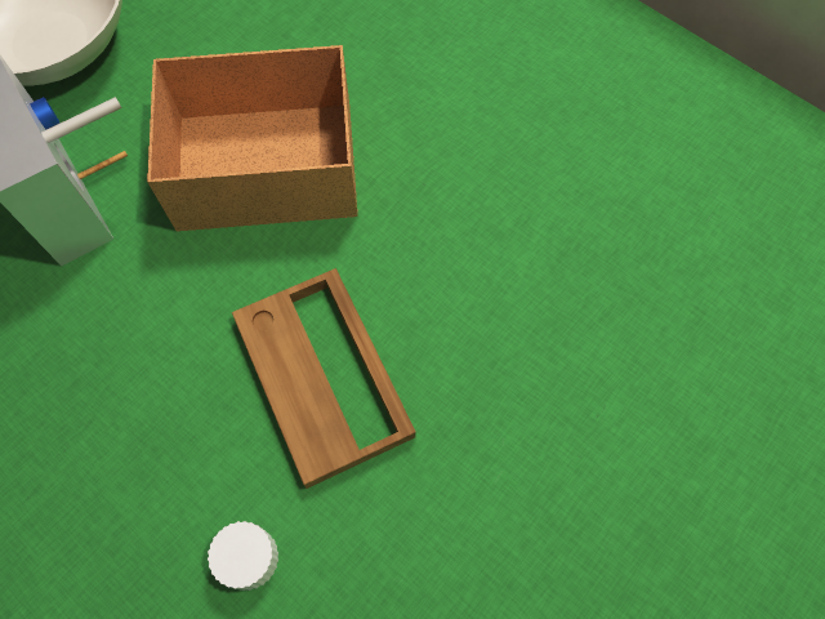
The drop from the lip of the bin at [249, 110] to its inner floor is 0.073 m.
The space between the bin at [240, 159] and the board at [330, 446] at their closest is 0.053 m.
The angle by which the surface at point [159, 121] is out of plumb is 1 degree.
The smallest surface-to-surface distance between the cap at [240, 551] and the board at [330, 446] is 0.040 m.
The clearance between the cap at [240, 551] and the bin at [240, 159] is 0.241 m.
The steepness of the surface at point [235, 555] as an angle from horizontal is 0 degrees.
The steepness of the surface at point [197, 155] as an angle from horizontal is 0 degrees.
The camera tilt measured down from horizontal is 67 degrees.
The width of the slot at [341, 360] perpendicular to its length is 0.031 m.
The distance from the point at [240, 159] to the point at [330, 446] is 0.266 m.
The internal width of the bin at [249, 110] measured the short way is 0.109 m.
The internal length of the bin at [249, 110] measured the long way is 0.145 m.
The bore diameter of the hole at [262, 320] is 0.016 m.
